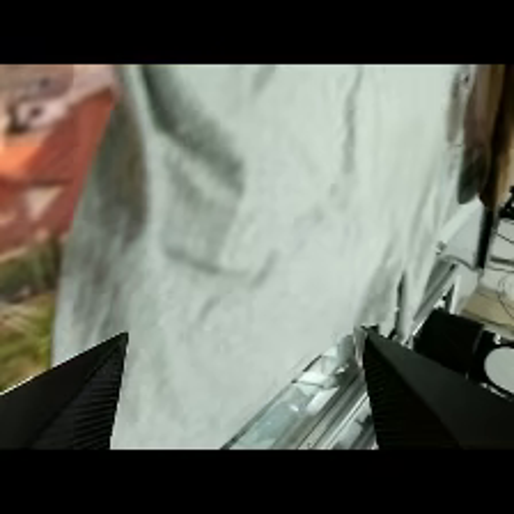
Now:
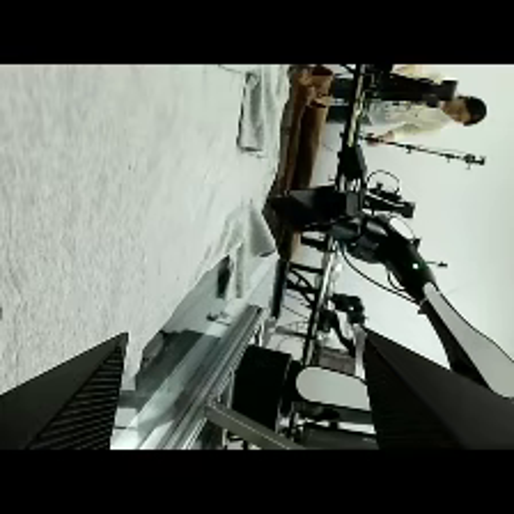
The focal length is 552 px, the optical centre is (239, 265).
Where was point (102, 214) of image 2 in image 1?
[209, 224]
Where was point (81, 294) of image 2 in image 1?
[189, 307]
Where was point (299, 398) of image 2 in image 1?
[486, 376]
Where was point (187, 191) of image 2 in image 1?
[332, 170]
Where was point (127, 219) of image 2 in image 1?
[245, 221]
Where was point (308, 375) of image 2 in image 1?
[500, 351]
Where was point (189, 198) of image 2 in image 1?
[336, 176]
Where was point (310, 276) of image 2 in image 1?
out of view
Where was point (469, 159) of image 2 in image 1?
out of view
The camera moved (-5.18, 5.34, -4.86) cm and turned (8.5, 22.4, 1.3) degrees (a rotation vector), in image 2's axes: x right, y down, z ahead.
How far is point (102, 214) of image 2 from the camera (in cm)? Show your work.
Match in image 1: (209, 224)
Lens distortion: small
Corrected for the turn = (209, 224) rotated by (-8.5, -22.4, -1.3) degrees = (-25, 311)
Shift in x = -25 - 102 = -127 px
Pixels from centre = -25 - 239 = -264 px
Depth = (focal length * move right - pixels from centre * move ahead) / shift = (552 * (-5.18) - (-264) * (-4.86)) / (-127) = (-2859.36 - 1283.04) / (-127) = -4142.4 / (-127) = 32.6 cm
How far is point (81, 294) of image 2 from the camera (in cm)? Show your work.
Match in image 1: (189, 307)
Lens distortion: small
Corrected for the turn = (189, 307) rotated by (-8.5, -22.4, -1.3) degrees = (-52, 407)
Shift in x = -52 - 81 = -133 px
Pixels from centre = -52 - 239 = -291 px
Depth = (focal length * move right - pixels from centre * move ahead) / shift = (552 * (-5.18) - (-291) * (-4.86)) / (-133) = (-2859.36 - 1414.26) / (-133) = -4273.62 / (-133) = 32.1 cm
